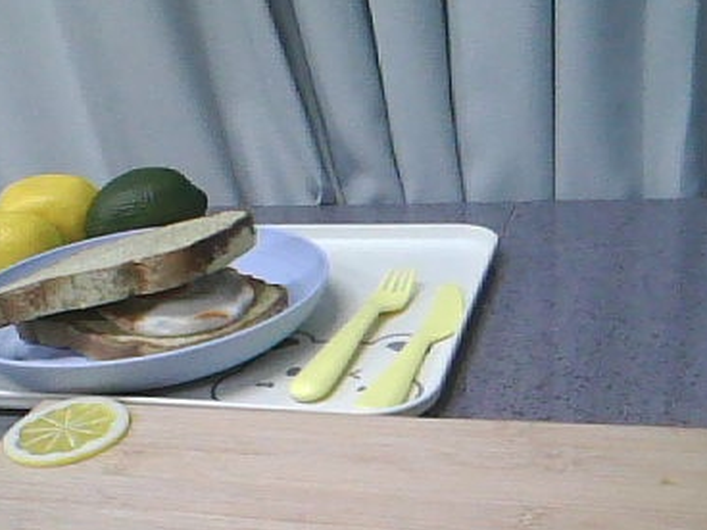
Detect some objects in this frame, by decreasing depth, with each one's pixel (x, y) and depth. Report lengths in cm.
1. green avocado: [141, 196]; 67.9 cm
2. yellow fork: [323, 373]; 48.6 cm
3. yellow knife: [392, 386]; 47.0 cm
4. lemon slice: [70, 431]; 44.6 cm

